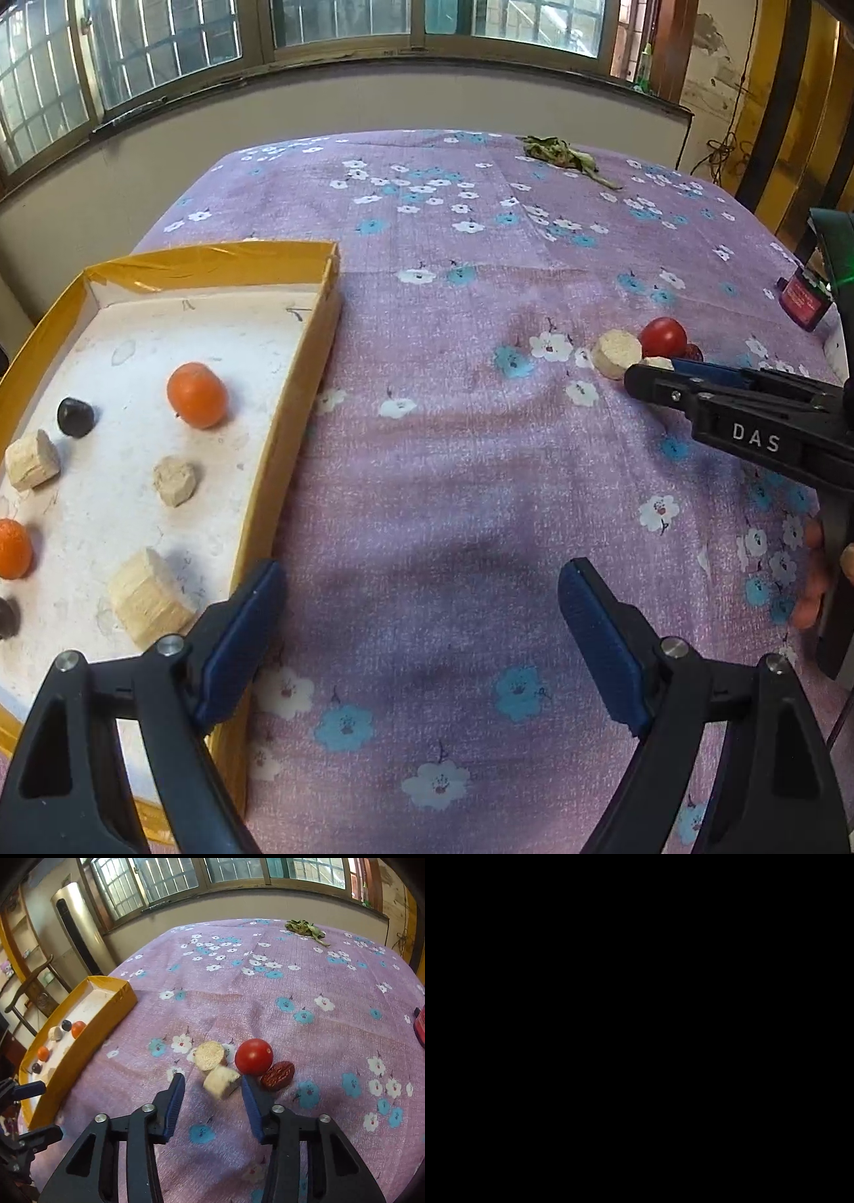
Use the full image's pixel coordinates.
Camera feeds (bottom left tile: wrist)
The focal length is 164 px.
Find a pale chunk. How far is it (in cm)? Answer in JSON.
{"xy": [222, 1082], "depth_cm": 11.3}
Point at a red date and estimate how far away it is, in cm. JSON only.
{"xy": [278, 1076], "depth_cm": 11.3}
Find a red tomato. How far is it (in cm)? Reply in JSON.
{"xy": [254, 1056], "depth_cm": 11.5}
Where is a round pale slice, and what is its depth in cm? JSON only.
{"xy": [210, 1056], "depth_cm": 13.7}
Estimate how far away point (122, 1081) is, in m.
0.158
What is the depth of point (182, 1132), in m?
0.113
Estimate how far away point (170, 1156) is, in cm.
10.1
